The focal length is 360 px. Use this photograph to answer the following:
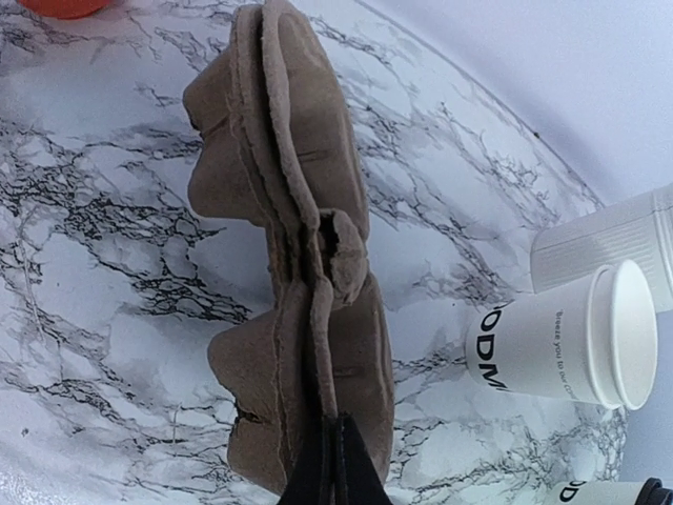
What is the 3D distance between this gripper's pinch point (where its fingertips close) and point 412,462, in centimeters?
15.9

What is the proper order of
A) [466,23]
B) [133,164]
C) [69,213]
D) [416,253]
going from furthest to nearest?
1. [466,23]
2. [416,253]
3. [133,164]
4. [69,213]

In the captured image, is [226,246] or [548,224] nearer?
[226,246]

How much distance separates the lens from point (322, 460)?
0.071m

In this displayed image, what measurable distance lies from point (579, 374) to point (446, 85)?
0.948 feet

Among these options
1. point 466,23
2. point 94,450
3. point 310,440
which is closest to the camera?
point 310,440

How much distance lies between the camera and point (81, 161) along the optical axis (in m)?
0.173

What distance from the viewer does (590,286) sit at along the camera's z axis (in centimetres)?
16.4

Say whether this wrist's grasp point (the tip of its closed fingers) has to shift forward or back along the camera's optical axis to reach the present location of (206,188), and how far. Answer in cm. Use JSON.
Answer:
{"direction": "forward", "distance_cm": 3.1}

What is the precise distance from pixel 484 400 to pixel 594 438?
0.234m

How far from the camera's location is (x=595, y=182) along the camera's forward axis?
0.446 metres

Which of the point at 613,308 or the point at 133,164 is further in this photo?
the point at 133,164

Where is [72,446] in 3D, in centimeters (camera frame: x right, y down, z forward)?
(-13.1, 10.1, 13.5)

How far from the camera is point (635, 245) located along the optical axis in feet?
0.701

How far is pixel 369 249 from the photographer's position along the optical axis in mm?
238

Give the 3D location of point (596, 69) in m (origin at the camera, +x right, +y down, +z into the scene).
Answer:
(0.307, -0.205, 0.299)

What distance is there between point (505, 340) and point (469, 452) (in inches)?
3.82

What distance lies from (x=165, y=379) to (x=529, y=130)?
45.2cm

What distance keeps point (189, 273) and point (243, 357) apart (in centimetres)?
8.3

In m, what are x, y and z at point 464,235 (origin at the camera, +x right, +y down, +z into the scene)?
(0.111, -0.012, 0.280)

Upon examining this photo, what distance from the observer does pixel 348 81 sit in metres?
0.271

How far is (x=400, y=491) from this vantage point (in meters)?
0.202

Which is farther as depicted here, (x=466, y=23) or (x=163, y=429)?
(x=466, y=23)

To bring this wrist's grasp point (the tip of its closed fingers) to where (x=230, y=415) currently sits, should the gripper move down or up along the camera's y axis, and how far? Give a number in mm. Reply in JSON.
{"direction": "down", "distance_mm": 36}

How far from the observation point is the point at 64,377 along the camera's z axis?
0.144 meters

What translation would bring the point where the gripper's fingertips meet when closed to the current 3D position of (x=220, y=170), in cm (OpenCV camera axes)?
(-3.7, -7.8, 2.3)
